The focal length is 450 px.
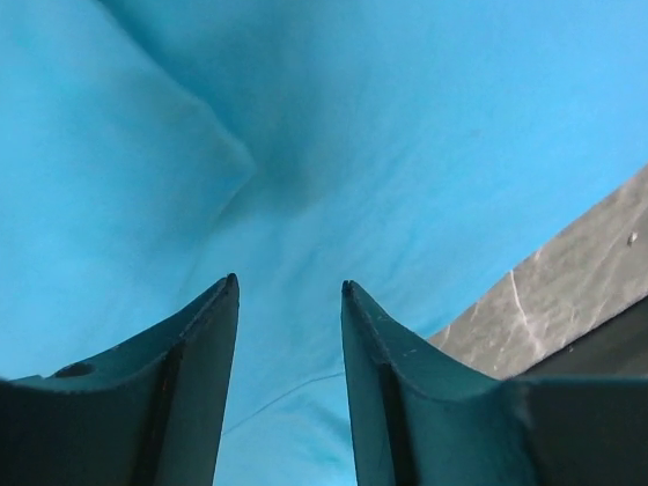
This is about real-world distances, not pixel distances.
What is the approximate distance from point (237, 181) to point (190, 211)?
0.066 feet

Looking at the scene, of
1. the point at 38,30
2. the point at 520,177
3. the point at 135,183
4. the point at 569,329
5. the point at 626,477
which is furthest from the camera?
the point at 569,329

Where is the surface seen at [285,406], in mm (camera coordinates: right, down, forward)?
(-21, 86, 240)

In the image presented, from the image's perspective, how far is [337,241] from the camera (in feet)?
0.65

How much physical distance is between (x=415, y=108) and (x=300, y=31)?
0.06 meters

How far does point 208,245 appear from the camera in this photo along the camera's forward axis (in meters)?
0.17

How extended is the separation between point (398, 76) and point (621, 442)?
0.513 feet

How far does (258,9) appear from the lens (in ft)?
0.45

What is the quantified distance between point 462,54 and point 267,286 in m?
0.12

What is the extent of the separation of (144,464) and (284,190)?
12.0 centimetres

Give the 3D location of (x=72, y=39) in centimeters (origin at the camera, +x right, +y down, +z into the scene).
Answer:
(-6.9, -5.6, 12.0)

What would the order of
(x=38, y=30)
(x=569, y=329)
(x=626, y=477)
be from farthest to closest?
(x=569, y=329) > (x=38, y=30) > (x=626, y=477)

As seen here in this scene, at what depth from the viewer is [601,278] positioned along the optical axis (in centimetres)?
30.7

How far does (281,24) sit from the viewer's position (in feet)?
0.47

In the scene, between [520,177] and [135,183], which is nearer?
[135,183]

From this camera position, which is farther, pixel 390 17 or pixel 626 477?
pixel 390 17

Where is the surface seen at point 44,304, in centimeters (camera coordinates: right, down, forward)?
(-10.0, 2.2, 15.8)

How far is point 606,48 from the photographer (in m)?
0.20

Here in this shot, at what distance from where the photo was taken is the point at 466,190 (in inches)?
8.41

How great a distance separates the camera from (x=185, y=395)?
8.7 cm

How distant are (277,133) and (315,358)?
0.395ft

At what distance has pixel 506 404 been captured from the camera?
35mm
